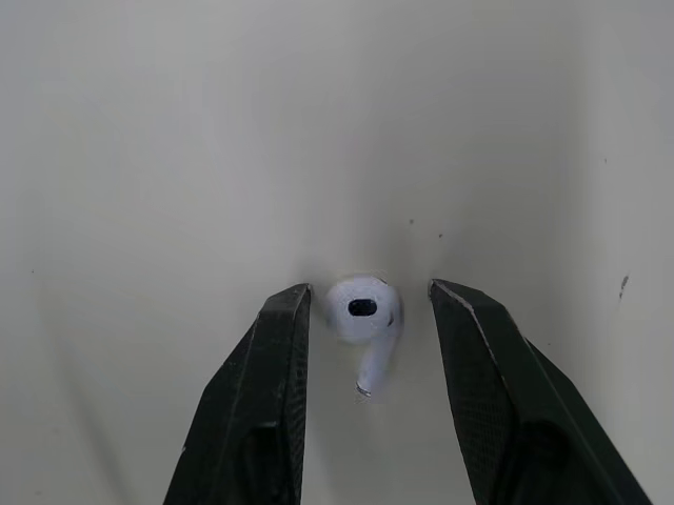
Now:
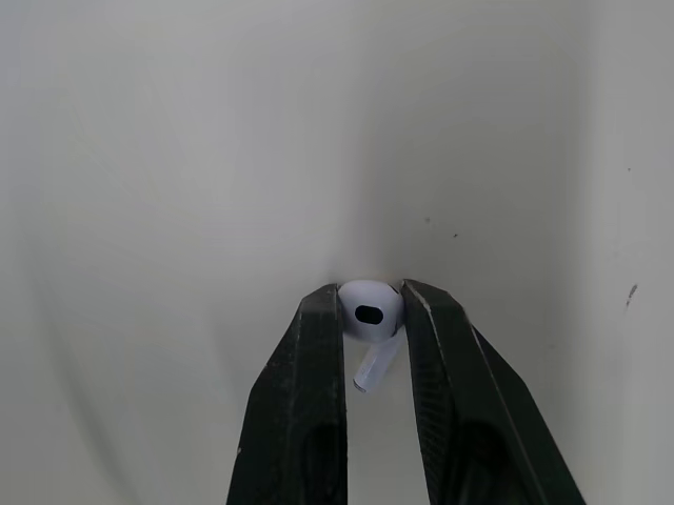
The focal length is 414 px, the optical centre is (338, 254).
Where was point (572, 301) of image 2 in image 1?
[567, 295]
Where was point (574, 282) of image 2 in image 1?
[567, 276]
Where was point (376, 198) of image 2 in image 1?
[367, 201]
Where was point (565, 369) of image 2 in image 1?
[566, 365]
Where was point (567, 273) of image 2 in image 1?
[559, 266]
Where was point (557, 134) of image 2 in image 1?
[538, 131]
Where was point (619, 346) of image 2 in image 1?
[619, 339]
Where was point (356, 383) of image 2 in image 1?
[359, 386]
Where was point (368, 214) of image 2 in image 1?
[359, 217]
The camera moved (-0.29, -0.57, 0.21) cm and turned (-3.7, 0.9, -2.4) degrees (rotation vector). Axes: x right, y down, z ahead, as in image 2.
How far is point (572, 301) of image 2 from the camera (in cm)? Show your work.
Match in image 1: (567, 295)
Lens distortion: small
With the camera's turn undone = (567, 295) rotated by (3.7, -0.9, 2.4) degrees = (556, 277)
Parallax in y = 277 - 301 = -24 px
Pixels from centre = 277 - 254 = 23 px
Depth = (focal length × move down - pixels from centre × move ahead) / parallax = (414 × (-0.57) - 23 × 0.21) / (-24) = (-235.98 - 4.83) / (-24) = -240.81 / (-24) = 10.0 cm
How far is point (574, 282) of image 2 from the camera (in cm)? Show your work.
Match in image 1: (567, 276)
Lens distortion: small
With the camera's turn undone = (567, 276) rotated by (3.7, -0.9, 2.4) degrees = (558, 259)
Parallax in y = 259 - 282 = -23 px
Pixels from centre = 259 - 254 = 5 px
Depth = (focal length × move down - pixels from centre × move ahead) / parallax = (414 × (-0.57) - 5 × 0.21) / (-23) = (-235.98 - 1.05) / (-23) = -237.03 / (-23) = 10.3 cm
